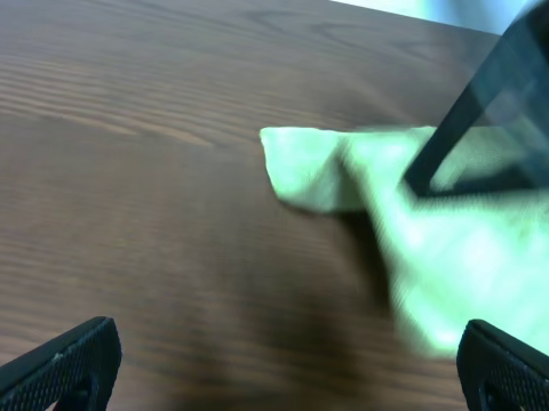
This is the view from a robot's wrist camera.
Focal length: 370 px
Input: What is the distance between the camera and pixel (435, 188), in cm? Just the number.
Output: 15
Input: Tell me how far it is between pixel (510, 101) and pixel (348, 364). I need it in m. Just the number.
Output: 0.16
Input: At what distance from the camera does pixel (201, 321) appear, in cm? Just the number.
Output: 22
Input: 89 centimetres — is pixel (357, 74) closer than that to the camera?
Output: Yes
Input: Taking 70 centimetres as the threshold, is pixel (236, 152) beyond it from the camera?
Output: No
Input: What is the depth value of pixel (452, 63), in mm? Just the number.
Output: 472
